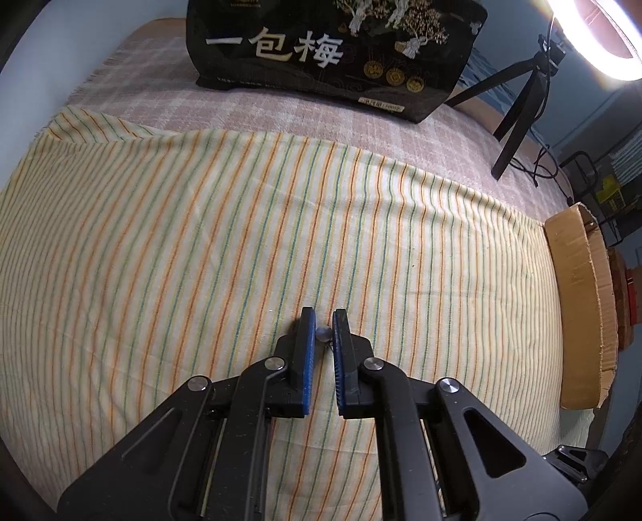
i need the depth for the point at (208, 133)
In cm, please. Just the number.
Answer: 14.5
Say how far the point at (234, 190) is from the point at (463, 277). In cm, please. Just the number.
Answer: 17.0
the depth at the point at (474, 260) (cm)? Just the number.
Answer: 17.1
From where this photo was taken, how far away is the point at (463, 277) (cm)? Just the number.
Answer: 16.3
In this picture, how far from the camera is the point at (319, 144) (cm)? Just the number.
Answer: 16.8
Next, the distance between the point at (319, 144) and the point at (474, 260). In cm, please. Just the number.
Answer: 14.9
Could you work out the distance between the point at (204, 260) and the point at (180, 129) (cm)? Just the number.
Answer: 10.8
